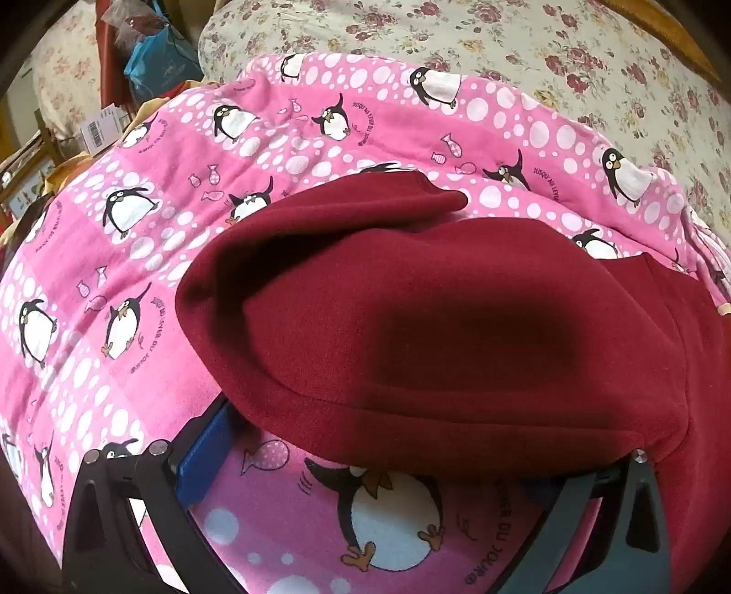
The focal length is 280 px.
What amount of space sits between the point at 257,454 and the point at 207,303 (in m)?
0.062

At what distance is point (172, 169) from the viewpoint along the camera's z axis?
0.193 m

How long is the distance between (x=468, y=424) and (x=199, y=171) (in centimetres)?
28.1

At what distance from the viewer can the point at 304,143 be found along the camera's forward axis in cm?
24.0

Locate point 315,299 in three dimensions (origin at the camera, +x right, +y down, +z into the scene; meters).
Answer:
(-0.020, -0.003, 0.113)

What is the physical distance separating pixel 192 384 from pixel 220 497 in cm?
5.4

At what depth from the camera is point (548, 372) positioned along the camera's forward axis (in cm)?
8.2

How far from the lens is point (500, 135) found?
0.193m

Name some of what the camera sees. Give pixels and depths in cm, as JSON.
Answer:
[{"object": "dark red garment", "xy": [457, 320], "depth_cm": 9.5}]

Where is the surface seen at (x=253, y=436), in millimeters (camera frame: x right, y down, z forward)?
(-42, 49, 91)

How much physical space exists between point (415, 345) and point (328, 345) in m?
0.031

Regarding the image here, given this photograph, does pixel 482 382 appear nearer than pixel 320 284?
Yes

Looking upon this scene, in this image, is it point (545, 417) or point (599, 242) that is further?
point (599, 242)

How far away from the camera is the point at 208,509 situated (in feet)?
0.228

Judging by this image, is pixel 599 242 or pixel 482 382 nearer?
pixel 482 382

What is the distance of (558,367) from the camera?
3.22 inches

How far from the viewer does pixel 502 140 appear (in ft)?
0.636

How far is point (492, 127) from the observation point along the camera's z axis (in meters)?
0.192
